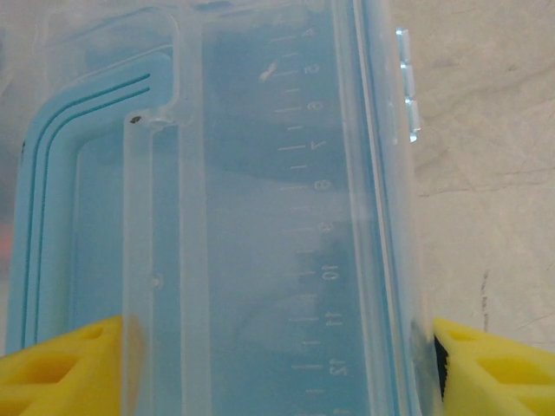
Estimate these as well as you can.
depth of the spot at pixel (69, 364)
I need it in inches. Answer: It's about 2.7 inches away.
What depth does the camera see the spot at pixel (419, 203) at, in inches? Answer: 7.4 inches.
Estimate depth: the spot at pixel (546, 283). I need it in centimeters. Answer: Roughly 16.1 centimeters from the viewpoint.
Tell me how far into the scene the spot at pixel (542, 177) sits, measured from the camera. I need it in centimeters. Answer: Estimated at 16.8 centimeters.
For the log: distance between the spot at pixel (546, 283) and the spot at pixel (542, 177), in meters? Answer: Roughly 0.052 meters.
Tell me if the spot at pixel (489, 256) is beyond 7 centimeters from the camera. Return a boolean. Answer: True
